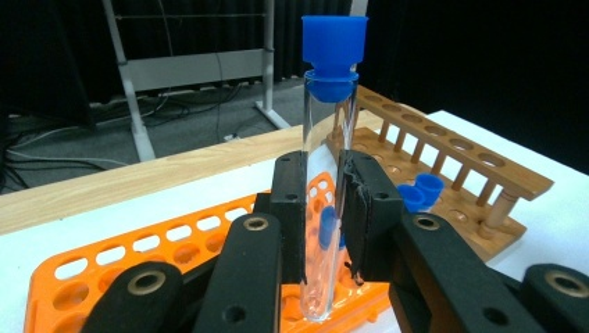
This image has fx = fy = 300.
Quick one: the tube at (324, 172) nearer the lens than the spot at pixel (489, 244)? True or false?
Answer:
True
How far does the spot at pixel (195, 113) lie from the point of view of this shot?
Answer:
Roughly 187.2 cm
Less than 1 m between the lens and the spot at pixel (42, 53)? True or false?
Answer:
False
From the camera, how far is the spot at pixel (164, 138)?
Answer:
Roughly 160.7 cm
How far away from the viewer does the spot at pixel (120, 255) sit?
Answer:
Roughly 25.9 cm
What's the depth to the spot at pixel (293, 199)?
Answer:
Roughly 8.0 cm
